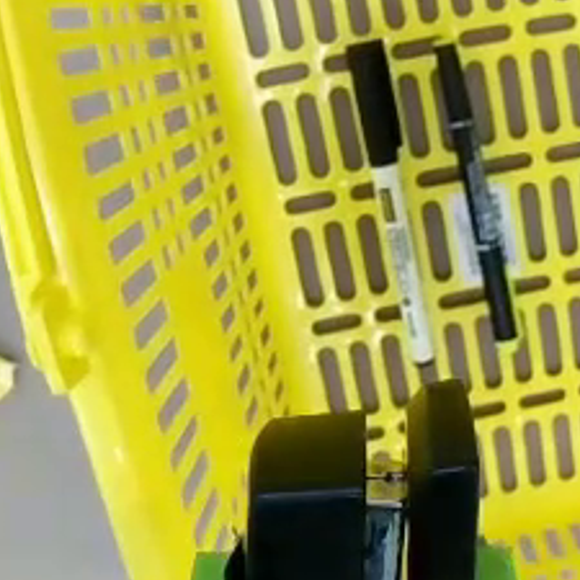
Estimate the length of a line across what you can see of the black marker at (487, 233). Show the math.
Actual size ≈ 12.4 cm
Edge pixels: (444, 44), (511, 338)
Apparent size = √((511 - 444)² + (338 - 44)²) = 302 px
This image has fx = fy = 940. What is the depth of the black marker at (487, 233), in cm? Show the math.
Distance from the camera = focal length × actual size / apparent size = 940 × 12.4 / 302 = 38.6 cm
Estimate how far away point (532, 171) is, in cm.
38.1
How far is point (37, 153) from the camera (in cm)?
19.5
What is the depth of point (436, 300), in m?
0.397
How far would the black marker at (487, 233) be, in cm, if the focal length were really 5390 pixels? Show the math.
Distance from the camera = focal length × actual size / apparent size = 5390 × 12.4 / 302 = 221.3 cm
